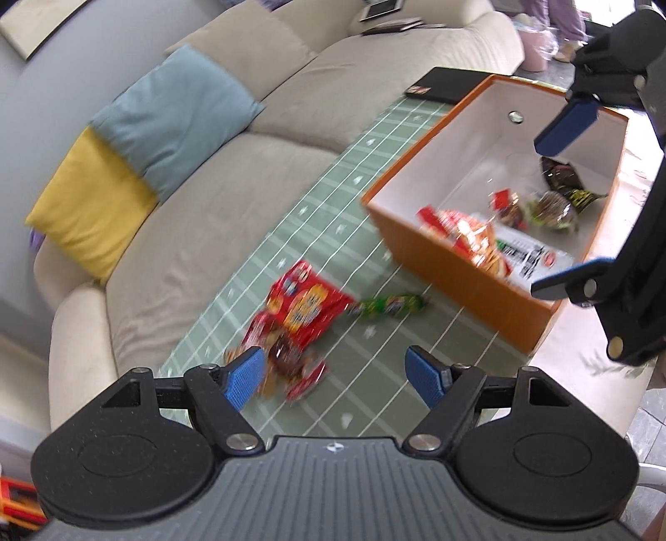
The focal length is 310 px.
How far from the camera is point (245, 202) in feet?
2.034

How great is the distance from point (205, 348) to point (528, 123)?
610mm

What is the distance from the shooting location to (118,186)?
78.5 cm

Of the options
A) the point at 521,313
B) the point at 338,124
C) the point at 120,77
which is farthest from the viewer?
the point at 120,77

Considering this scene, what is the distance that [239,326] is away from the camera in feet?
1.491

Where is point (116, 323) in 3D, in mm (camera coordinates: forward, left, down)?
(661, 568, 120)

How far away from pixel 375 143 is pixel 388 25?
755 millimetres

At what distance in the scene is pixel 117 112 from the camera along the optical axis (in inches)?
26.69

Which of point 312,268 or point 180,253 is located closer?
point 312,268

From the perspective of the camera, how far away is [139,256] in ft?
2.469

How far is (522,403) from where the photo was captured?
0.068 meters

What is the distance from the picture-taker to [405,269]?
37.4 cm

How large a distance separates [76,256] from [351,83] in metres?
1.009

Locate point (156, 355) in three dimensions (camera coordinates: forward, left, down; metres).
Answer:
(0.530, 0.350, 0.154)

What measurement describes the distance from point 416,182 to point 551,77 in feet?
4.631

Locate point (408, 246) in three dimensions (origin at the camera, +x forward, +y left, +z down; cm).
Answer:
(30.0, -7.3, -3.1)

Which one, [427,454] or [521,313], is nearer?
[427,454]

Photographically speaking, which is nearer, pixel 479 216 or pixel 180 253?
pixel 479 216

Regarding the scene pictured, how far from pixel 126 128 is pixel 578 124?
1031 mm

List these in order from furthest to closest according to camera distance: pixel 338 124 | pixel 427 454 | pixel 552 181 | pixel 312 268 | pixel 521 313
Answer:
pixel 338 124 → pixel 312 268 → pixel 552 181 → pixel 521 313 → pixel 427 454

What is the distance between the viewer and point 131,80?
85.0 cm

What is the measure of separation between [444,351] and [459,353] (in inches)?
0.65

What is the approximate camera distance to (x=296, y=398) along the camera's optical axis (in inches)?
13.73
